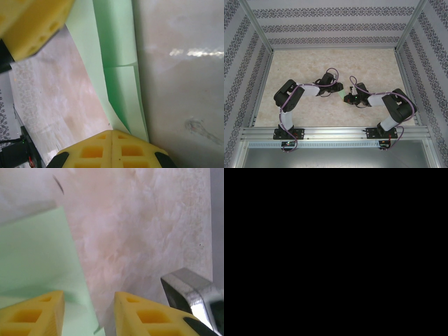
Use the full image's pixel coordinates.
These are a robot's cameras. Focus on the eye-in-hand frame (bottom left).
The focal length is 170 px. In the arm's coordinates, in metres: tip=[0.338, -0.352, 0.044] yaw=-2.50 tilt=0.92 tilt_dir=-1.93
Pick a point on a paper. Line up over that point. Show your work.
Paper: at (17, 257)
Going straight down, the gripper lands at: (73, 294)
Offset right in the picture: about -0.036 m
Offset up in the picture: about 0.026 m
Picture right, in the arm's axes = (cos(yaw), sin(yaw)) = (cos(-2.50), sin(-2.50)) = (-0.801, -0.598)
Picture up, in the arm's axes = (-sin(yaw), cos(yaw)) = (0.598, -0.801)
Move = offset right * picture right + offset up * picture up = -0.036 * (-0.801, -0.598) + 0.026 * (0.598, -0.801) = (0.044, 0.001) m
Goal = tip + move = (0.338, -0.352) + (0.044, 0.001) = (0.382, -0.351) m
Distance to move = sqrt(0.044^2 + 0.001^2) = 0.044 m
Already lined up (within 0.02 m)? 0.044 >= 0.02, so no
